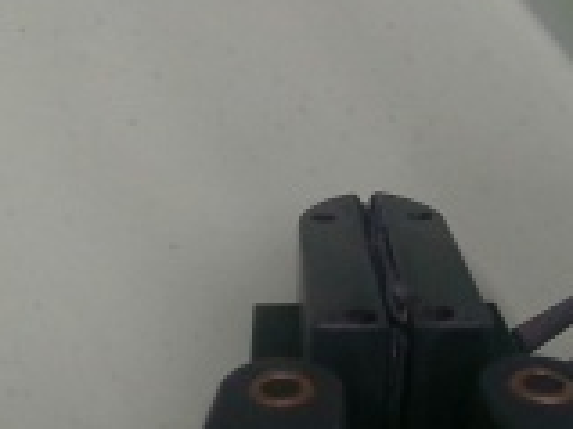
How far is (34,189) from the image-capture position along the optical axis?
4.85 inches

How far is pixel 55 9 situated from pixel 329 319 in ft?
0.28

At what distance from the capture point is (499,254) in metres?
0.12

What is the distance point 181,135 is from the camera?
0.13 meters

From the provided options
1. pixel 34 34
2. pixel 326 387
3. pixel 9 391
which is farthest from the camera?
pixel 34 34

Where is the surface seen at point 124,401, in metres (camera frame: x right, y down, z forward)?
(-0.023, 0.027, 0.112)

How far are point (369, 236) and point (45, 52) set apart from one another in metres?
0.07

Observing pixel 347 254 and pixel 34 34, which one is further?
pixel 34 34

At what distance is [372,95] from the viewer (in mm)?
129

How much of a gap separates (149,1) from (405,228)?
6.9 cm

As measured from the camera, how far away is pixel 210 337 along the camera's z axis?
0.379 feet

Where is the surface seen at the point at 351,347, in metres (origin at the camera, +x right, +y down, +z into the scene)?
(0.006, 0.013, 0.075)

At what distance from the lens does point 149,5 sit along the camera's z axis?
0.442 feet

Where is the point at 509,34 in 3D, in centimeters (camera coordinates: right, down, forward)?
(3.8, -3.1, 13.4)

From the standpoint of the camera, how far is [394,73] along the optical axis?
0.13 m

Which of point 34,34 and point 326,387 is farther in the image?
point 34,34

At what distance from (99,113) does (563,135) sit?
76 mm

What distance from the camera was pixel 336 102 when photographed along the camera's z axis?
0.13 metres

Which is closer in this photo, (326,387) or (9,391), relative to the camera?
(326,387)

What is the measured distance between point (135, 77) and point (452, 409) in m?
0.08

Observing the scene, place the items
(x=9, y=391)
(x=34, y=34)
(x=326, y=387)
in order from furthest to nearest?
(x=34, y=34)
(x=9, y=391)
(x=326, y=387)

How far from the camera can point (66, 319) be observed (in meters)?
0.12
